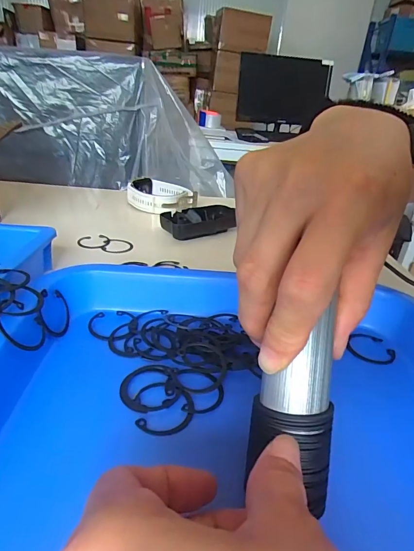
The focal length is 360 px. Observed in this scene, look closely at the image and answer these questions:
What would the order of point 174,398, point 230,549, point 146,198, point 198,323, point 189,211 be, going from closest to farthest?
point 230,549, point 174,398, point 198,323, point 189,211, point 146,198

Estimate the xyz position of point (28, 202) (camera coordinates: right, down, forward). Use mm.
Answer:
(-315, -128, 632)

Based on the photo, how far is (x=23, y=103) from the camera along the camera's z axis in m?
0.601

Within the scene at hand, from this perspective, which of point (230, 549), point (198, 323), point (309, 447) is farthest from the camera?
point (198, 323)

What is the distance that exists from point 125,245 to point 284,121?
189.1cm

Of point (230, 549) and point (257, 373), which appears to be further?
point (257, 373)

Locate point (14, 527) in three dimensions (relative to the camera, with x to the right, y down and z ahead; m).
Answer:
(-0.082, 0.108, 0.152)

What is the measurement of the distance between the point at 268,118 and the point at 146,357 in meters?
2.086

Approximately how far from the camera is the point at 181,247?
1.395 feet

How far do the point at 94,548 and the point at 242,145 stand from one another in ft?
5.581

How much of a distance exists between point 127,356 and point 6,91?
0.568 meters

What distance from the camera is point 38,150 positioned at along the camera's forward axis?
0.634 metres

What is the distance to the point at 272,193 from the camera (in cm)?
15.5

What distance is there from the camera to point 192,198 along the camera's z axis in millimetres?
567

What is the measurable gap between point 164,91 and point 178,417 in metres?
0.567

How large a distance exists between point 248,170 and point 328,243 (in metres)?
0.057

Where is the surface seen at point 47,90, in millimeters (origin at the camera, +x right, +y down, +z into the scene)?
(-265, -309, 597)

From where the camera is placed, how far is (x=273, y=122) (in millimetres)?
2053

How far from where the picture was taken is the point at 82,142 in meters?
0.632

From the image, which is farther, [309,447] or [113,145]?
[113,145]

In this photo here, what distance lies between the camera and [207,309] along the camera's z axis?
11.68 inches

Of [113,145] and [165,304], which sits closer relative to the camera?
[165,304]

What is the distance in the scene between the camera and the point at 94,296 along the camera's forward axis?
0.289m
